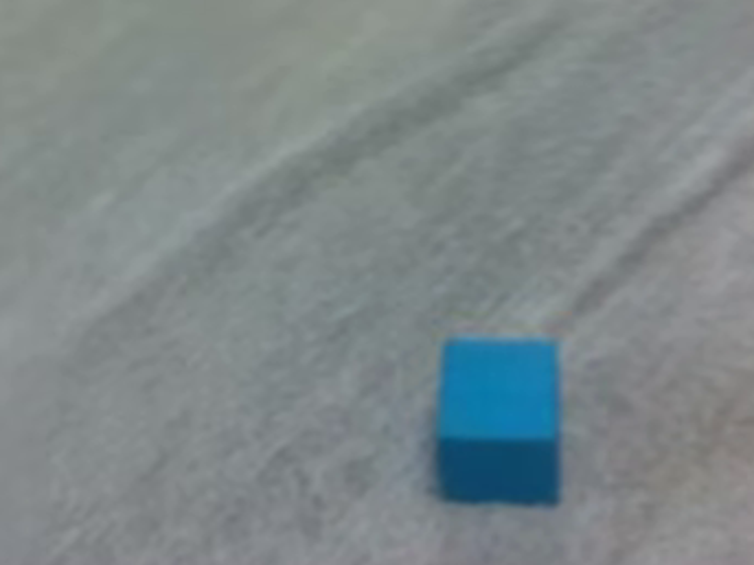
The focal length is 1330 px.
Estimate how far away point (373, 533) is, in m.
0.45
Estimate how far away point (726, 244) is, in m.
0.51
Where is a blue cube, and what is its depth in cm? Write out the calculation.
Location: (498, 386)
Edges: (498, 340), (498, 500)
Size in the image = 500 − 340 = 160 px
True size ≈ 5.3 cm
Depth = focal length × true size / size in the image = 1330 × 5.3 / 160 = 44.1 cm
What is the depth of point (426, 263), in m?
0.53
